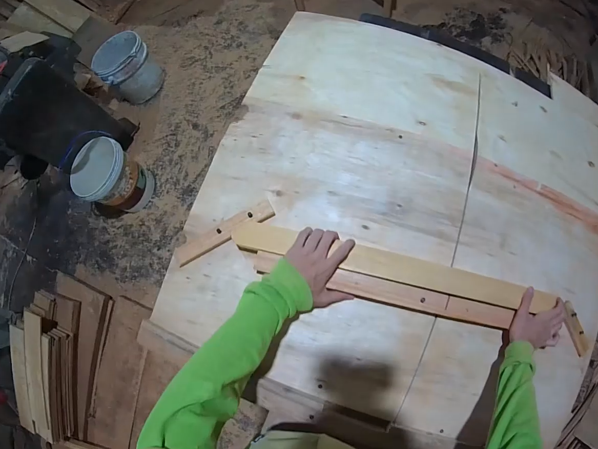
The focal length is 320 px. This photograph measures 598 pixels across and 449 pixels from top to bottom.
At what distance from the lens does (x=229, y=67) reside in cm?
162.7

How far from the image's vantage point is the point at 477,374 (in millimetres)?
488

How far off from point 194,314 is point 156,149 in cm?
127.6

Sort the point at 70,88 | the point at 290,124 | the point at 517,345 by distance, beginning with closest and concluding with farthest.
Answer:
the point at 517,345
the point at 290,124
the point at 70,88

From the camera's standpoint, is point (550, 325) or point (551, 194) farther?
point (551, 194)

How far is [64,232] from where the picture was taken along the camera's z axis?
4.912 feet

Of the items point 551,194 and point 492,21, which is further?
point 492,21

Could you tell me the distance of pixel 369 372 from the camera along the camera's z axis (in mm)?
508

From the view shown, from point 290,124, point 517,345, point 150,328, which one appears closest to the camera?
point 517,345

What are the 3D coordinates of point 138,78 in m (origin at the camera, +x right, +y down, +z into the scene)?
(-0.905, -0.871, 1.514)

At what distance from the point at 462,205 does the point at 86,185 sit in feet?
4.484

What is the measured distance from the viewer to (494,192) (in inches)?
22.04

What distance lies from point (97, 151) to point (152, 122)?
46.9cm

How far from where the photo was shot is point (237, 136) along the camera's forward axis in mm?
628

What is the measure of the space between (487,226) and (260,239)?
44.5 centimetres

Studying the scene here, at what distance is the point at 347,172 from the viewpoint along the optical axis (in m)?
0.597

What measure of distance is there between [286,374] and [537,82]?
3.233 feet

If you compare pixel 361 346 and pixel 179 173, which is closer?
pixel 361 346

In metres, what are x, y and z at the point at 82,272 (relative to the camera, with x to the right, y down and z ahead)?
(-1.194, 0.239, 1.426)

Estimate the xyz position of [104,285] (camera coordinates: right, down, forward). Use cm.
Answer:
(-101.7, 30.0, 139.9)

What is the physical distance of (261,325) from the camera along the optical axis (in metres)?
0.417

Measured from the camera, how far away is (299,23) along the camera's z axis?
0.707 m

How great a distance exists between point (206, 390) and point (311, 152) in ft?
1.514
